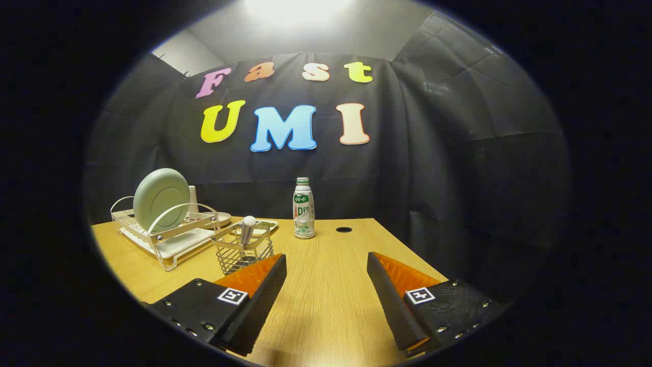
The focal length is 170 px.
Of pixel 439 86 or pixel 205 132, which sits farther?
pixel 205 132

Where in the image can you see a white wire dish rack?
[168,239]

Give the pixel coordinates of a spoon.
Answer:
(248, 229)

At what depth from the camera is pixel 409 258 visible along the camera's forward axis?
311mm

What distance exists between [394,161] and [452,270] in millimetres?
718

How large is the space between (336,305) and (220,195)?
848 mm

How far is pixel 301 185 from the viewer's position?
1.541ft

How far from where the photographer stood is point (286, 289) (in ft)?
0.694

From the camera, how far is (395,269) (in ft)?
0.353

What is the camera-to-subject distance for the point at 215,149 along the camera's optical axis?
75.2 centimetres

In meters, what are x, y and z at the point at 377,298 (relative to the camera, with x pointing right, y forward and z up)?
(0.068, 0.182, -0.177)

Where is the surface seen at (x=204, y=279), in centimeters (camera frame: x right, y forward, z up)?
(-21.9, 18.5, -17.9)

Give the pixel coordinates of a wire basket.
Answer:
(244, 251)

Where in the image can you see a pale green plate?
(161, 200)

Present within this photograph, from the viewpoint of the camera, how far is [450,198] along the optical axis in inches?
23.38

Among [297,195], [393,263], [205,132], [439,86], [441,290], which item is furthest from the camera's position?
[205,132]

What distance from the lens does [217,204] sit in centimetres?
75.8

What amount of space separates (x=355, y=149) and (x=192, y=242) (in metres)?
0.837

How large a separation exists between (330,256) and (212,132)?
3.196 ft

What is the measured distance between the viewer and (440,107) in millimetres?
568

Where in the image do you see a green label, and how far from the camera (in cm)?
(304,209), 46.7 cm
